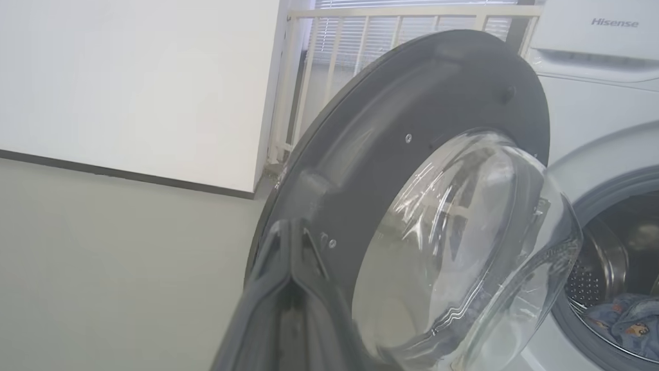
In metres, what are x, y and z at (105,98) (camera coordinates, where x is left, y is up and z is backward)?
(1.039, 0.403, -1.344)

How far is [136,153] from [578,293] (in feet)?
5.48

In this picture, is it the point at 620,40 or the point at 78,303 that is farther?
the point at 78,303

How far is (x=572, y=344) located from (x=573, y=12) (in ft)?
1.59

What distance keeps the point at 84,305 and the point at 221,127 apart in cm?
93.6

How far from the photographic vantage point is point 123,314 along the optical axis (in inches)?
29.75

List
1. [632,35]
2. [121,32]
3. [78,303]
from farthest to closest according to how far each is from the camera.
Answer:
[121,32], [78,303], [632,35]

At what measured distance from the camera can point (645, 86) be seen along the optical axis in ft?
1.29

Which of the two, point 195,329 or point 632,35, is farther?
point 195,329

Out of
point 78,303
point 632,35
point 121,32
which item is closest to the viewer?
point 632,35

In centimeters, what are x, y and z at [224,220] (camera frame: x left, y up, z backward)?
(46.1, -15.7, -135.9)

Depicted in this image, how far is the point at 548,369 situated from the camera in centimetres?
53.3

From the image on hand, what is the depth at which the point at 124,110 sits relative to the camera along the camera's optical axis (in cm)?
137.3

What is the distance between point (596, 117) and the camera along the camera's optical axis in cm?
42.9

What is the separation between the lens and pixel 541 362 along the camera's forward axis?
0.54 m

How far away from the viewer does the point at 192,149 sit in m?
1.47

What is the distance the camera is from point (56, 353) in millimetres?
609

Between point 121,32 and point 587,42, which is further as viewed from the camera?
point 121,32

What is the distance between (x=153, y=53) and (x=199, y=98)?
0.914ft

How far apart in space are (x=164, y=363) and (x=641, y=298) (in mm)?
932

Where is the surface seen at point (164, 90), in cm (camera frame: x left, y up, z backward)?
(76.4, 44.2, -137.8)

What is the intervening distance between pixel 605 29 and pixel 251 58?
1290 mm

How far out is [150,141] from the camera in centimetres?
143.0
